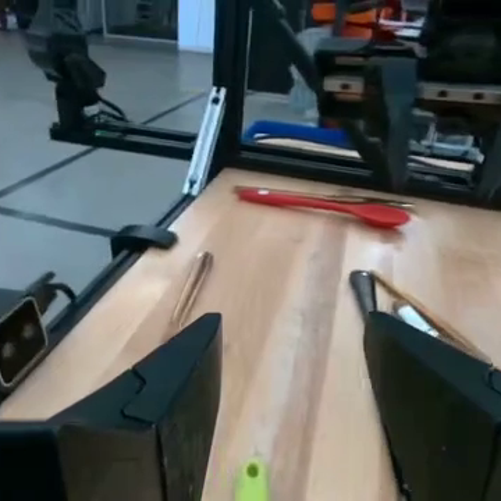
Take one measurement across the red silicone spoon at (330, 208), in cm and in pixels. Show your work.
Physical size ≈ 19.5 cm
Endpoints: (240, 196), (408, 220)
Apparent size = √((408 − 240)² + (220 − 196)²) = 170 px
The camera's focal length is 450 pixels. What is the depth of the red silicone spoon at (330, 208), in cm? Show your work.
Depth = focal length × physical size ÷ apparent size = 450 × 19.5 ÷ 170 = 51.6 cm
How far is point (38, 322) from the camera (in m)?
0.287
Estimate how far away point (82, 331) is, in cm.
32.8
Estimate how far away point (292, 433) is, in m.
0.266
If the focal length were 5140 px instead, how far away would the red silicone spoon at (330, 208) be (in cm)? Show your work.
Depth = focal length × physical size ÷ apparent size = 5140 × 19.5 ÷ 170 = 589.6 cm
